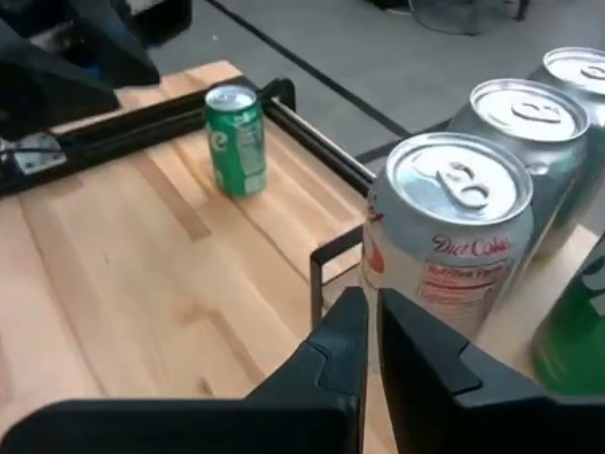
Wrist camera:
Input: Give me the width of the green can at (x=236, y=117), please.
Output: around 61 mm
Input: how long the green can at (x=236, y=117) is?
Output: around 126 mm
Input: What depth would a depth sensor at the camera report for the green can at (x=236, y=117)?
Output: around 467 mm
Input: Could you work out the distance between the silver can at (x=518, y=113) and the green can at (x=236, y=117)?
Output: around 337 mm
